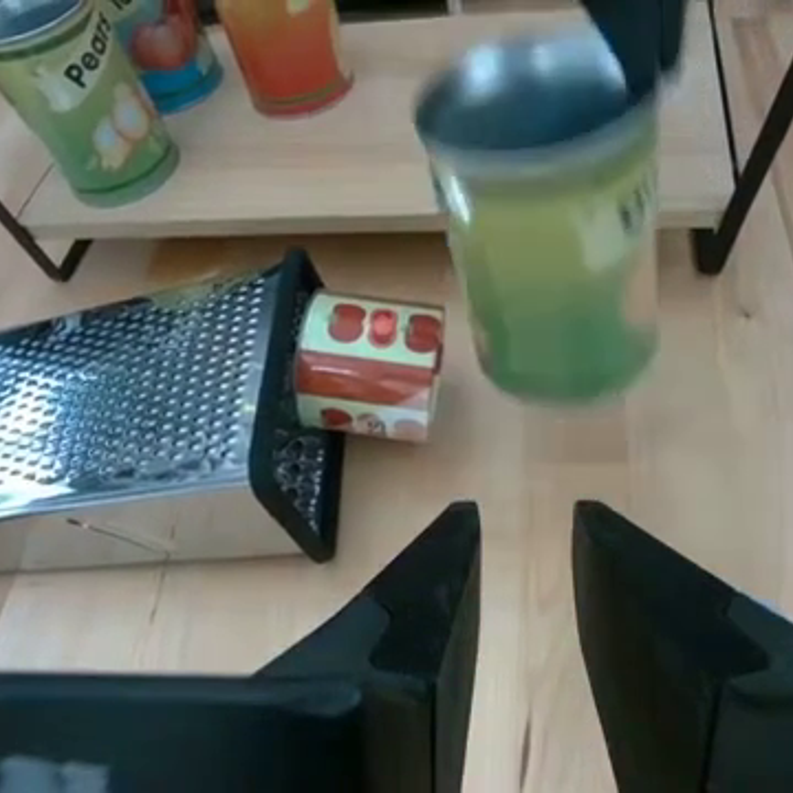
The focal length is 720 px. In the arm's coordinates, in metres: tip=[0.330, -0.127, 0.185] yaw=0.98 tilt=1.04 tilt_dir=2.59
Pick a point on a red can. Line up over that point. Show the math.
Red can: at (368, 364)
Going straight down, the gripper lands at: (526, 788)
Gap right in the picture ≈ -0.056 m
Gap up in the picture ≈ 0.146 m
Picture right, in the arm's axes = (cos(yaw), sin(yaw)) = (cos(0.98), sin(0.98)) = (0.557, 0.830)
Picture up, in the arm's axes = (-sin(yaw), cos(yaw)) = (-0.830, 0.557)
Move = gap right × picture right + gap up × picture up = -0.056 × (0.557, 0.830) + 0.146 × (-0.830, 0.557) = (-0.152, 0.035) m
New position = tip + move = (0.330, -0.127) + (-0.152, 0.035) = (0.178, -0.092) m
Length of the move = √((-0.152)² + 0.035²) = 0.156 m
Already lined up (within 0.02 m)? 0.156 ≥ 0.02, so no
